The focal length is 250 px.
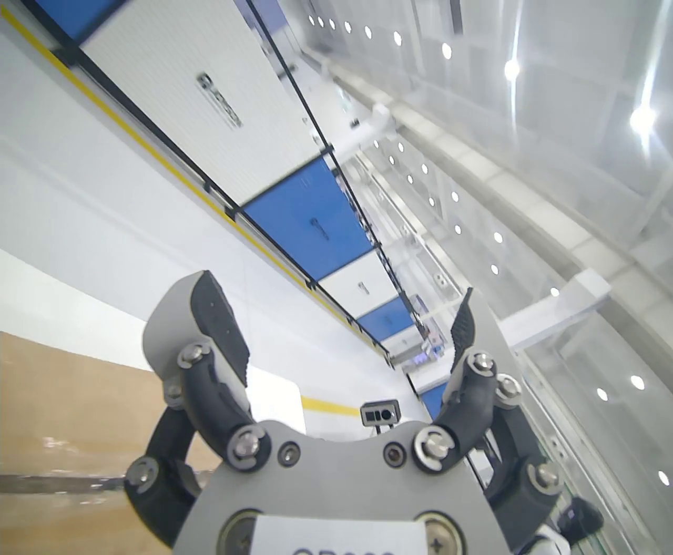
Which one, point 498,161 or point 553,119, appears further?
point 498,161

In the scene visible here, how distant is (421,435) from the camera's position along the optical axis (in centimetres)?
5.9

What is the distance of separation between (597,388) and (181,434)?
6.869 metres

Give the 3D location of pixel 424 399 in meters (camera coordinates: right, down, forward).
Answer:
(1.980, 2.919, 5.956)

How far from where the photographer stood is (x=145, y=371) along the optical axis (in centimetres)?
28.4

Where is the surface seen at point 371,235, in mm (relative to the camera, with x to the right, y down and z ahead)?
(375, -519, 3063)

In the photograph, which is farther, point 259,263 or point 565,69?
point 565,69

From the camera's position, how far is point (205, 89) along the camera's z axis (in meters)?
1.669

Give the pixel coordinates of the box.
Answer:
(62, 400)

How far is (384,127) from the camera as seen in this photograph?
6.020m

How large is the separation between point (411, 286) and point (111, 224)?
5875 mm

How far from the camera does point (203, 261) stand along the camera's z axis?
1708mm

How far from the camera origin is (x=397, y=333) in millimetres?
5072

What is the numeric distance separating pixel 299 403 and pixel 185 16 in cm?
224.8

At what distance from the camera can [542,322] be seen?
14.013 feet

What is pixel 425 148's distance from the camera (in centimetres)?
590.3

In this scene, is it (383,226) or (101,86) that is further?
(383,226)

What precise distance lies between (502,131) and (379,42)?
365.7cm
